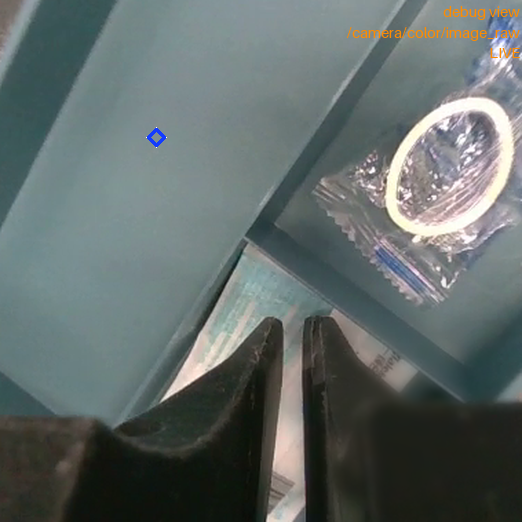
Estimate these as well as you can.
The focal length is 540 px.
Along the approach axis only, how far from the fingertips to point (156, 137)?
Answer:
about 2.0 inches
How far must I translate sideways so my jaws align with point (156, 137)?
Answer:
left: 1.6 inches
